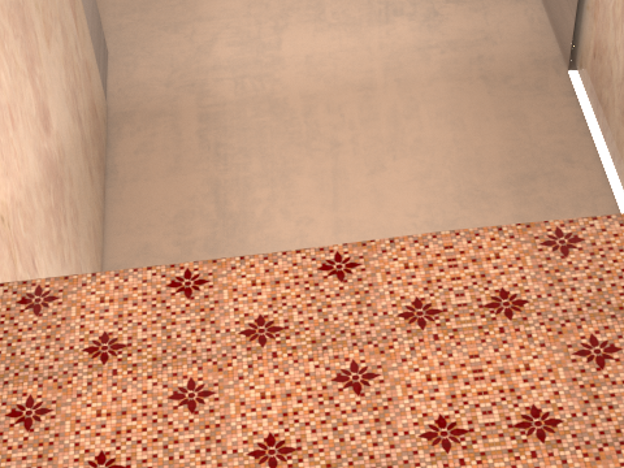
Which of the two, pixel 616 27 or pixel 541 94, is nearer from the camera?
pixel 616 27

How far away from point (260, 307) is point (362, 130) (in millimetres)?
5619

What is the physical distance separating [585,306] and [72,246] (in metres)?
4.29

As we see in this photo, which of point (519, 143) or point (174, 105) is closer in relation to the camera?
point (519, 143)

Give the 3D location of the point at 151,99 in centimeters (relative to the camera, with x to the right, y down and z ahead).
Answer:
(-139, -114, 1016)

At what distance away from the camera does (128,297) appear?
14.0ft

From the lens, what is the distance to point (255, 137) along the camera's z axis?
969cm

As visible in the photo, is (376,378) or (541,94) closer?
(376,378)

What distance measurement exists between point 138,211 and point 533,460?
5.95m

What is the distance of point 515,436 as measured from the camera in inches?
145

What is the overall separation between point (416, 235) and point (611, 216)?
73 cm

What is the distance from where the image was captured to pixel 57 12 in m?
8.22

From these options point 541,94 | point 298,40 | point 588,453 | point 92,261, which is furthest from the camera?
point 298,40

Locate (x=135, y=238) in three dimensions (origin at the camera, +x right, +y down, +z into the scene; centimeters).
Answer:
(-136, 4, 890)

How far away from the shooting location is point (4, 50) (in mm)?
6345

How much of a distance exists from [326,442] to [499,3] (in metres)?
7.78

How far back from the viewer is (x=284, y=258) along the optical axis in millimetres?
4357

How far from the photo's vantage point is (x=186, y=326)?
13.5 feet

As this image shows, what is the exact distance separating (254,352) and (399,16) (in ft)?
23.7

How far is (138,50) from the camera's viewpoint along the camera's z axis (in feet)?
35.1

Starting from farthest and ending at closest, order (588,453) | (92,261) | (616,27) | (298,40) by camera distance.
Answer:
(298,40)
(616,27)
(92,261)
(588,453)

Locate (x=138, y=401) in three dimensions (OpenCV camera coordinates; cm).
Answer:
(-60, 57, 389)

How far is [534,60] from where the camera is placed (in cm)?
1019
